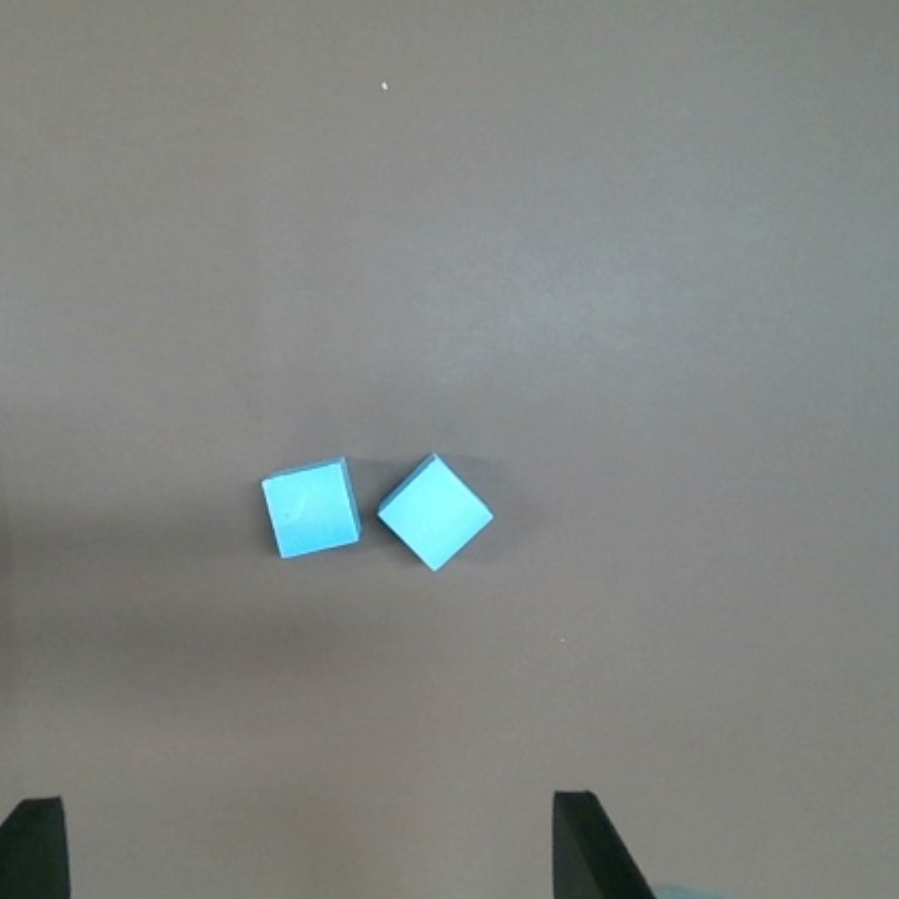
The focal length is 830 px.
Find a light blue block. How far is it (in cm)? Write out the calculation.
Position in the image: (433, 510)
Endpoints: (402, 481), (465, 544)
Span in the image = √((465 - 402)² + (544 - 481)²) = 89 px
Actual span ≈ 6.6 cm
Depth = focal length × actual span / span in the image = 830 × 6.6 / 89 = 61.6 cm
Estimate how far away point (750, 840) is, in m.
0.687
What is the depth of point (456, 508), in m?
0.606
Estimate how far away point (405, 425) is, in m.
0.651
